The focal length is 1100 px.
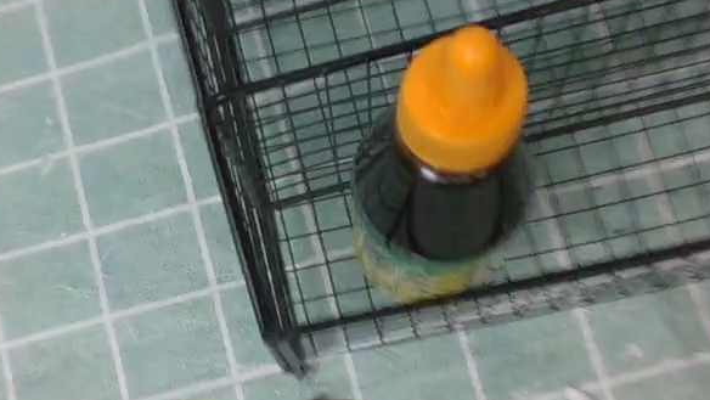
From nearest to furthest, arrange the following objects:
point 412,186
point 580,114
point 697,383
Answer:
point 412,186 < point 697,383 < point 580,114

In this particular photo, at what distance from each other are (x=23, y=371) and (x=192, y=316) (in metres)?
0.079

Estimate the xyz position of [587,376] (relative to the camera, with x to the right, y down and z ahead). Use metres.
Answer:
(0.096, 0.073, 0.470)

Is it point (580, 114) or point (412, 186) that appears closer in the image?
point (412, 186)

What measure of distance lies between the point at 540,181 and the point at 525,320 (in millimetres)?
63

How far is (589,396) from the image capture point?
467 mm

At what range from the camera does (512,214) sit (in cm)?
32.8

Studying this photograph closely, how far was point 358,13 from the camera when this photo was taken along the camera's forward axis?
1.704ft

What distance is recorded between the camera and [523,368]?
471mm

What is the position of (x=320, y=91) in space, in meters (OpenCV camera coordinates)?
(-0.016, -0.050, 0.507)

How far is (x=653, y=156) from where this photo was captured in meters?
0.498

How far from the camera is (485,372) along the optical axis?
47.1cm

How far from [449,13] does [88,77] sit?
0.569 ft

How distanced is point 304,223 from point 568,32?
14.9cm

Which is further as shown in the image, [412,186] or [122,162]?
[122,162]

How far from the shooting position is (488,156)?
286 millimetres

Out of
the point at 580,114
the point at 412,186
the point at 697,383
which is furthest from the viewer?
the point at 580,114

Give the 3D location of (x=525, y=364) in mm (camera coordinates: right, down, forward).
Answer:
(71, 69, 472)

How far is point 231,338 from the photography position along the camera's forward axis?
478mm

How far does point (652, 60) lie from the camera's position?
1.667 feet

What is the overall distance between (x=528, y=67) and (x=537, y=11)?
0.142 metres

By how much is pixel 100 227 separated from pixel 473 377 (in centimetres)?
17.9
